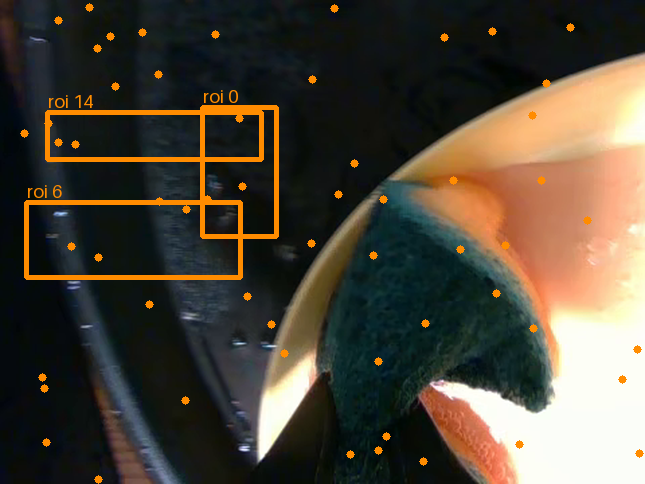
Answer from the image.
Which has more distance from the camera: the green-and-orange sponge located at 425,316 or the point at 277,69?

Of the pair the point at 277,69 and the green-and-orange sponge located at 425,316, the one farther out is the point at 277,69.

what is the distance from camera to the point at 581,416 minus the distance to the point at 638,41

The point at 581,416 sits deeper in the scene than the point at 638,41, by 24 mm.

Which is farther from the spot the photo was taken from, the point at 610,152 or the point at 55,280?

In terms of distance to the camera, between the point at 610,152 and the point at 55,280 the larger belongs to the point at 55,280.

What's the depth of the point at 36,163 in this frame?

From the viewpoint of this photo, the point at 36,163 is 124 mm away.

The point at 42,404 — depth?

From the lens, the point at 42,404 is about 121 mm away.

